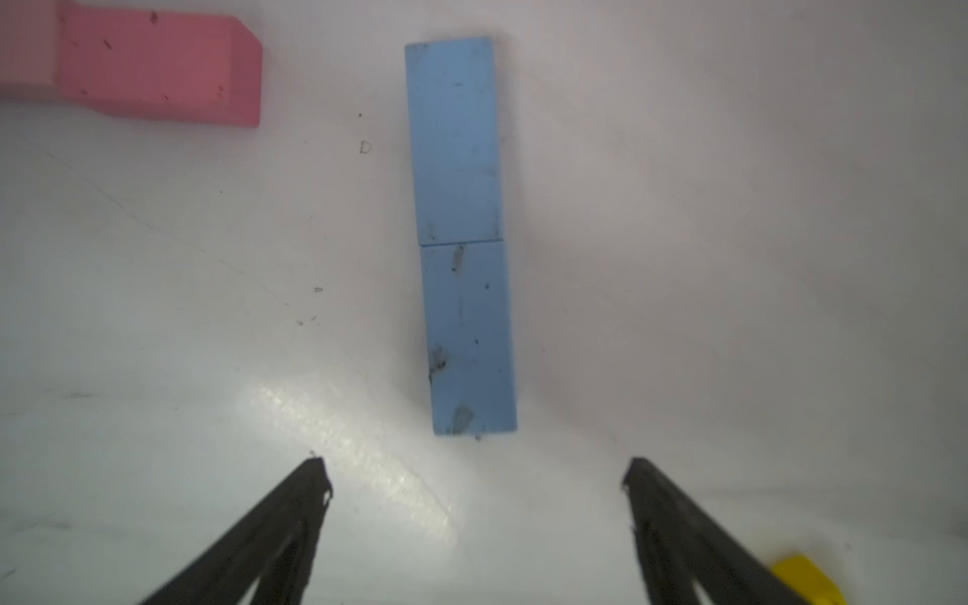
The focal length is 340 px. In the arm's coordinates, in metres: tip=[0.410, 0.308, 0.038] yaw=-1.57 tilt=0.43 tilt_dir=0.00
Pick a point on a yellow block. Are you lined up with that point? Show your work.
Yellow block: at (807, 576)
Where the gripper would land: (474, 434)
Error right in the picture ≈ 0.122 m
Error up in the picture ≈ -0.046 m
Picture right, in the arm's axes = (cos(yaw), sin(yaw)) = (cos(-1.57), sin(-1.57)) = (0.001, -1.000)
Picture up, in the arm's axes = (-sin(yaw), cos(yaw)) = (1.000, 0.001)
Move = error right * picture right + error up * picture up = 0.122 * (0.001, -1.000) + (-0.046) * (1.000, 0.001) = (-0.046, -0.122) m
Target = tip + move = (0.410, 0.308) + (-0.046, -0.122) = (0.364, 0.186) m
Distance to move = sqrt((-0.046)^2 + (-0.122)^2) = 0.130 m
Lined up (within 0.02 m)? 0.130 >= 0.02, so no
